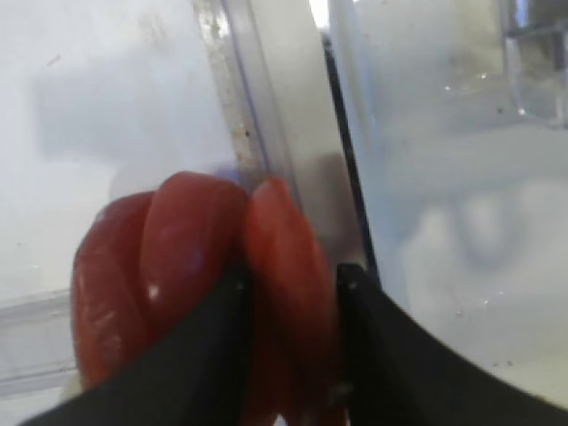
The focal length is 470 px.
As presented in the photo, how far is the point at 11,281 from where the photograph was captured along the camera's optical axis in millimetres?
173

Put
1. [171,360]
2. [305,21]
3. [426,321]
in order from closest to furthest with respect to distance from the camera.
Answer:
[171,360] < [305,21] < [426,321]

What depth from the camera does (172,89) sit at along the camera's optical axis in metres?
0.145

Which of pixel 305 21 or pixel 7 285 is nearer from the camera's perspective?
pixel 305 21

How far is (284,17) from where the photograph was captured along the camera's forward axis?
135 millimetres

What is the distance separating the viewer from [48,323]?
17.7 centimetres

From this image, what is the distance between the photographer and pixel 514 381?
0.535 feet

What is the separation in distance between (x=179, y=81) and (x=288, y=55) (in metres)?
0.035

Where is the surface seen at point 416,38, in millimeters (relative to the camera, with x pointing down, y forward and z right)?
(-50, 132, 38)

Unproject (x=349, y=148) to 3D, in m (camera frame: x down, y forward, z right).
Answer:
(-0.020, 0.144, 0.020)

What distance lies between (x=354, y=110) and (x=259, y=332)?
0.230 ft

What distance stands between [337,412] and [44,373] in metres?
0.128

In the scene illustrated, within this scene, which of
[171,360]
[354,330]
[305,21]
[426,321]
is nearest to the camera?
[171,360]

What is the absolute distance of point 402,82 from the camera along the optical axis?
0.136 meters

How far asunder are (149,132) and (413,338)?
106 mm

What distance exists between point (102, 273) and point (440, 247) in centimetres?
10.0

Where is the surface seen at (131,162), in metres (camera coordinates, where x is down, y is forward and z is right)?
(-0.016, 0.155, -0.049)

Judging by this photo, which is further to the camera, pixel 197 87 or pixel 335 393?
pixel 197 87

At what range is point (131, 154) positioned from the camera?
0.154m

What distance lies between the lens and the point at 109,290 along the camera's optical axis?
4.20 inches

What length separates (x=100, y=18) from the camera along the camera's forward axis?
14.1cm

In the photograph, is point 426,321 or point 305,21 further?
point 426,321

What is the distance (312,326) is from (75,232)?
0.330 ft
